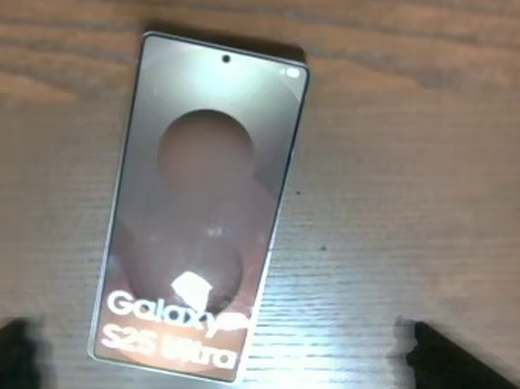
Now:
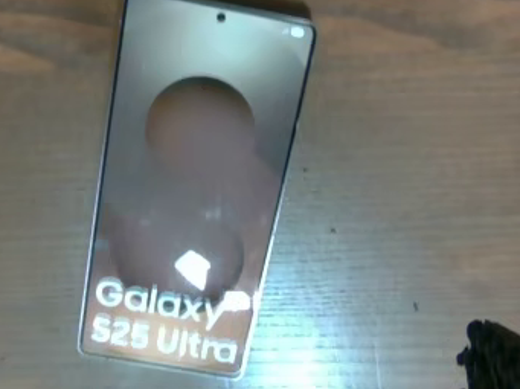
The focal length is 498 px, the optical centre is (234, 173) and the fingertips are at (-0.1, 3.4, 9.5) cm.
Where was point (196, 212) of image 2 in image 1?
[200, 230]
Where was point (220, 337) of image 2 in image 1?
[220, 345]
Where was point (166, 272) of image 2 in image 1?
[173, 284]
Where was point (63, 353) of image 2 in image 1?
[75, 357]
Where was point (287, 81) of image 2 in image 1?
[283, 115]
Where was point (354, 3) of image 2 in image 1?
[343, 48]
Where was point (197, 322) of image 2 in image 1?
[199, 330]
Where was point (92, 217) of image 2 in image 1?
[106, 234]
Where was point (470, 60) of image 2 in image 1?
[447, 99]
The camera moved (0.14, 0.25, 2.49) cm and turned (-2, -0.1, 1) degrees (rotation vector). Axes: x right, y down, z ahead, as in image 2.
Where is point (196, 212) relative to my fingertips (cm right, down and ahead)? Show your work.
Match in image 1: (200, 230)
Lens distortion: small
With the camera's turn undone = (200, 230) rotated by (2, 0.1, -1) degrees = (202, 213)
Parallax in x = 202 - 196 = 6 px, too small to triangulate
Depth: about 21.7 cm
Right of the camera = (x - centre x) * depth / focal length = (196 - 234) * 21.7 / 498 = -1.7 cm
Down from the camera = (y - centre y) * depth / focal length = (212 - 173) * 21.7 / 498 = 1.7 cm
From the fingertips = (right, down, depth) - fingertips = (-1.7, 1.7, 21.7) - (-0.1, 3.4, 9.5) = (-1.6, -1.7, 12.2) cm
Would closing now pinch that exact spot? no
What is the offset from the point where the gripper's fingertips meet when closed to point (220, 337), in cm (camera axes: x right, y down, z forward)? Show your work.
Match in image 1: (220, 345)
Lens distortion: small
With the camera's turn undone = (220, 345) rotated by (2, 0.1, -1) degrees = (224, 326)
Parallax in y = 326 - 337 = -11 px
Pixels from centre = 326 - 173 = 153 px
Depth = (focal length * move down - pixels from centre * move ahead) / parallax = (498 * 0.25 - 153 * 2.49) / (-11) = (124.5 - 380.97) / (-11) = -256.47 / (-11) = 23.3 cm
Right of the camera = (x - centre x) * depth / focal length = (220 - 234) * 23.3 / 498 = -0.7 cm
Down from the camera = (y - centre y) * depth / focal length = (337 - 173) * 23.3 / 498 = 7.7 cm
From the fingertips = (right, down, depth) - fingertips = (-0.7, 7.7, 23.3) - (-0.1, 3.4, 9.5) = (-0.6, 4.3, 13.8) cm
Would closing now pinch that exact spot? no
